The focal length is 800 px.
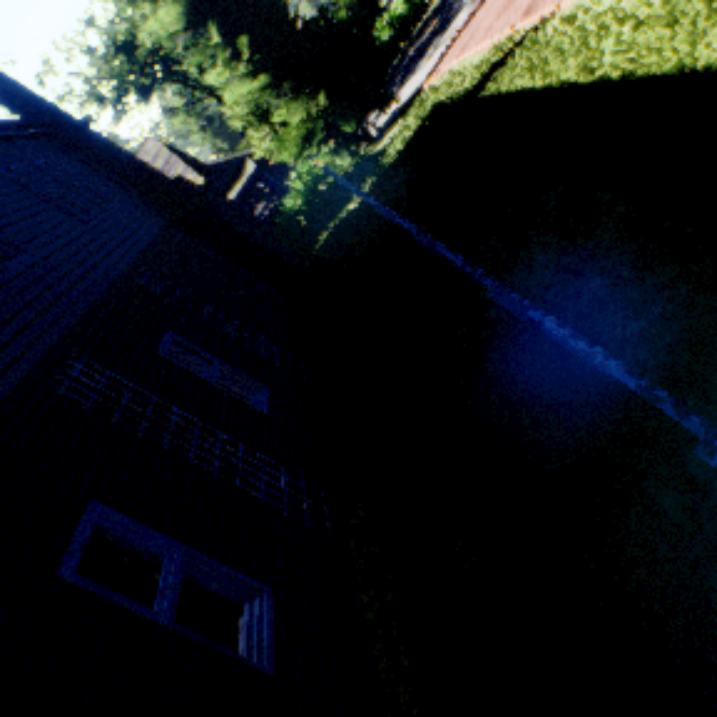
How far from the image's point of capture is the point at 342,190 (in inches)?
1004

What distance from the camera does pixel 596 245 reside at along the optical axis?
7.01m

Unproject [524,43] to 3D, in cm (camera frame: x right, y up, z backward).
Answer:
(300, 571, -1351)

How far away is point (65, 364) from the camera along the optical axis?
8277 millimetres

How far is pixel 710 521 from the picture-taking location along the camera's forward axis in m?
4.30

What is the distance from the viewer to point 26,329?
8.44 metres

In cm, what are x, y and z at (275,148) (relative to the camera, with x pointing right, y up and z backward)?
(-355, 944, -3470)

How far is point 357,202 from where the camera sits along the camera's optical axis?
67.4 feet

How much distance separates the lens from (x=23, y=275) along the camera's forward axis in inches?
385

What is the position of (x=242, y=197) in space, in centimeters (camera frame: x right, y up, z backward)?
(-822, 1210, -5839)

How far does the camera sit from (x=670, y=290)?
18.2 ft

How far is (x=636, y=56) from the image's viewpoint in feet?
26.1

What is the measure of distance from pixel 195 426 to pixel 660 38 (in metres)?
6.37
